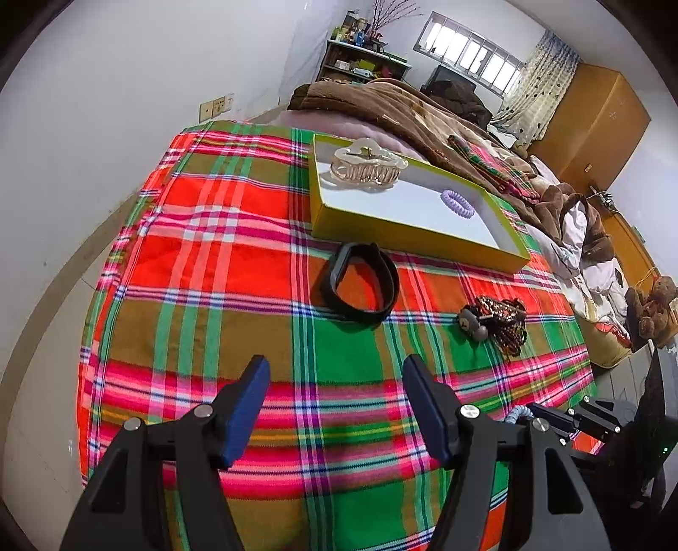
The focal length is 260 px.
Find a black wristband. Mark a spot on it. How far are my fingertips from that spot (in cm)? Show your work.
Where the fingertips would meet: pixel (334, 359), depth ≈ 13.1 cm
Black wristband: pixel (373, 255), depth ≈ 20.4 cm
Ahead = object depth − fingertip depth = 20.4 − 13.1 = 7.3 cm
Right of the fingertips ≈ 3.1 cm
Down from the fingertips ≈ -6.4 cm
Total distance = √(ahead² + right² + down²) = √(7.3² + 3.1² + (-6.4)²) = 10.2 cm
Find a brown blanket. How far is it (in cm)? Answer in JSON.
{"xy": [389, 104], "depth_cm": 53.8}
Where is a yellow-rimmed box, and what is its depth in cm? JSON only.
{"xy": [436, 232], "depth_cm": 21.3}
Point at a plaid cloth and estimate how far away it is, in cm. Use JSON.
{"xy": [212, 268], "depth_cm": 16.1}
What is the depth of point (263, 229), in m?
0.19
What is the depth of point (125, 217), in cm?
69.9
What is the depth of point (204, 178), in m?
0.21
